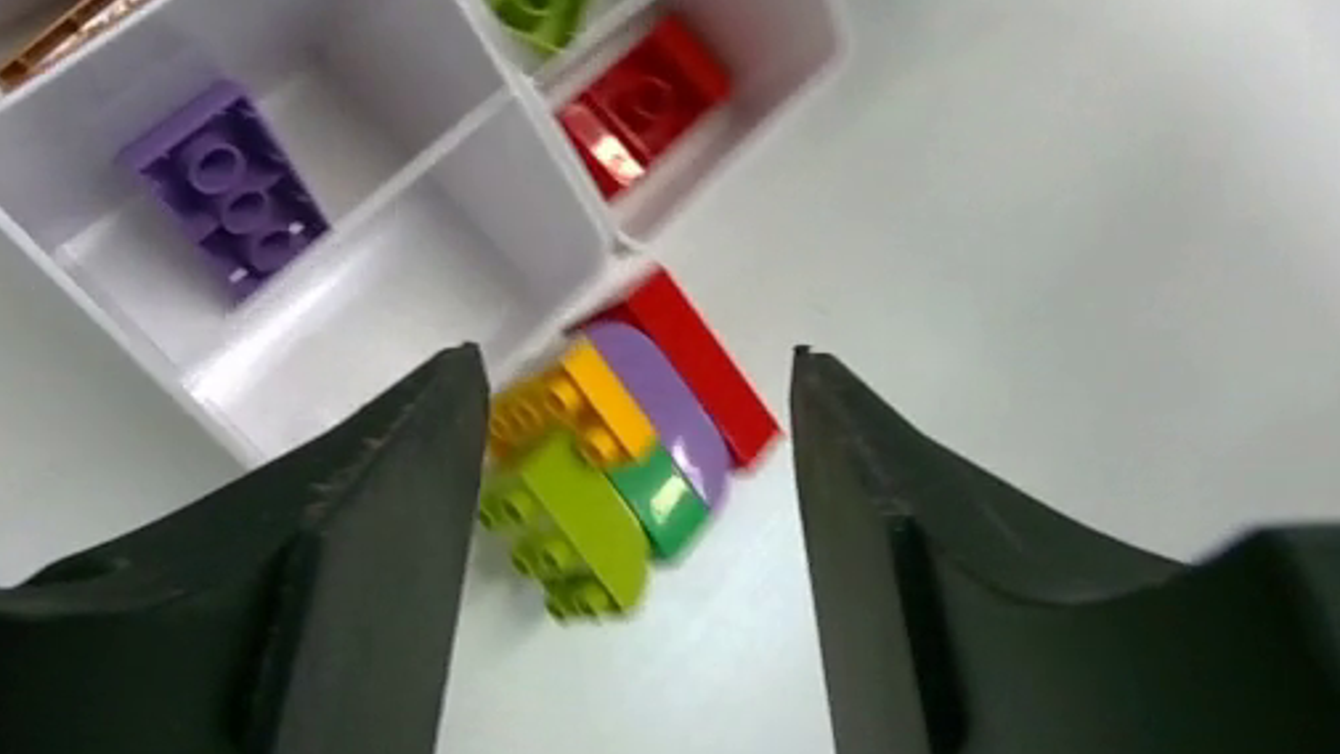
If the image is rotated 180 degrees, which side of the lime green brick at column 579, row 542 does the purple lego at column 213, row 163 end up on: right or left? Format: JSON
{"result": "right"}

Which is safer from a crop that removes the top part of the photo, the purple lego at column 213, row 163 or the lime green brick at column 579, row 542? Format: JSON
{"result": "the lime green brick"}

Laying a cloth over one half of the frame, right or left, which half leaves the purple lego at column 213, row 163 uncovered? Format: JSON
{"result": "right"}

